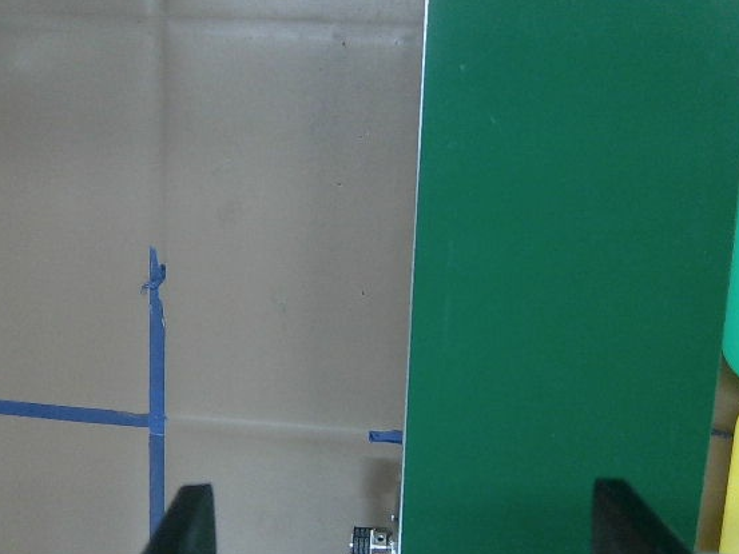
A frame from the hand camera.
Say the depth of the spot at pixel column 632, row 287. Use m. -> I'd say 0.295 m.
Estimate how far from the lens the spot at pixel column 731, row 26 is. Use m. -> Close to 0.274 m.
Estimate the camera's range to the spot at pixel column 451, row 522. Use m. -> Around 0.319 m.
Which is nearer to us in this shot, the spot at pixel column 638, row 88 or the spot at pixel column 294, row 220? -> the spot at pixel column 638, row 88
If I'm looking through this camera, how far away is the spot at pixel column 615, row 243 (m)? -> I'd estimate 0.293 m.
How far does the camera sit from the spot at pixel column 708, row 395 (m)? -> Depth: 0.301 m.
